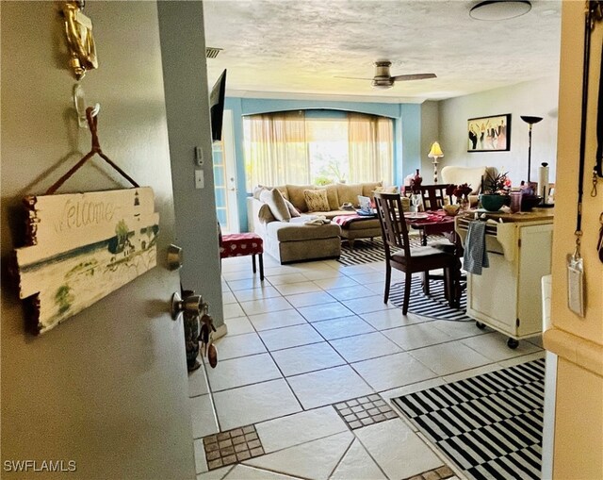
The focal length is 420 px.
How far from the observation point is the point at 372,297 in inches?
153

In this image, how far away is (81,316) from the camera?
60 cm

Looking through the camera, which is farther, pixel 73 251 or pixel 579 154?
pixel 579 154

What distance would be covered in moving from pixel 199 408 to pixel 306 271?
2.89 metres

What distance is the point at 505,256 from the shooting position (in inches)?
104

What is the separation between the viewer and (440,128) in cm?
890

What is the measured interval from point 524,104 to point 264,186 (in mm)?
4555

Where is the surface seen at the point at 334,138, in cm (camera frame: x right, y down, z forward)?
(63, -199, 817)

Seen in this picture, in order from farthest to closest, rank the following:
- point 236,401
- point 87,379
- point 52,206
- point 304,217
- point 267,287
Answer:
point 304,217 → point 267,287 → point 236,401 → point 87,379 → point 52,206

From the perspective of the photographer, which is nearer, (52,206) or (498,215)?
(52,206)

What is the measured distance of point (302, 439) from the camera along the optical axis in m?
1.90

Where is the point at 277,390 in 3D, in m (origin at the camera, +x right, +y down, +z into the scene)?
(-0.13, 0.84, 2.32)

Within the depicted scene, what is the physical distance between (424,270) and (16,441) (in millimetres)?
3256

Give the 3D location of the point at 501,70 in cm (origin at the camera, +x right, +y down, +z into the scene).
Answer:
(283, -240, 592)

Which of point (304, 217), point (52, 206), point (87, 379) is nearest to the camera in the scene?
point (52, 206)

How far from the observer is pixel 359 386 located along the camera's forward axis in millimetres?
2352

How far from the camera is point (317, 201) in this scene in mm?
6930

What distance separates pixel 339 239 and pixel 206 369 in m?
3.22

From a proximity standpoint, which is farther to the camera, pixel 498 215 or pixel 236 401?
pixel 498 215

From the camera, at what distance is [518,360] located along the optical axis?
2580 millimetres

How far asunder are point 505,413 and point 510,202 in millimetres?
1458

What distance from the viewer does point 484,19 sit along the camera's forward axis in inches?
141

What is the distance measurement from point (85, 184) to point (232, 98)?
6872 millimetres
